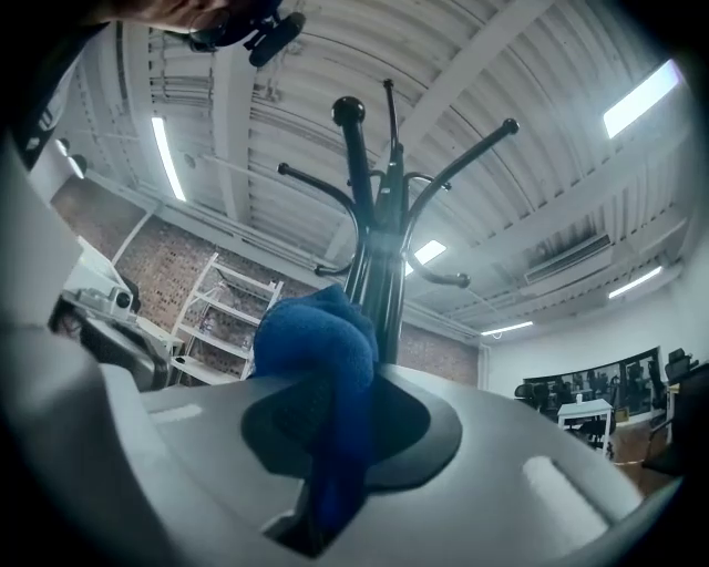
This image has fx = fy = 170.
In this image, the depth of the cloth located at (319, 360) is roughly 0.08 meters.
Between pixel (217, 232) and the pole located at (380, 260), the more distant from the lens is pixel (217, 232).
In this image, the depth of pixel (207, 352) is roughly 1.77 meters.
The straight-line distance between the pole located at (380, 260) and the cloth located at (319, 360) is 0.10 meters.
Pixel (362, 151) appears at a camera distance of 0.10 meters.
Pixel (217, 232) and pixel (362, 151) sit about 3.41 meters from each other.
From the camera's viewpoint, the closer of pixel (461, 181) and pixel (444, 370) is pixel (461, 181).
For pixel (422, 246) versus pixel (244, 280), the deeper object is pixel (244, 280).
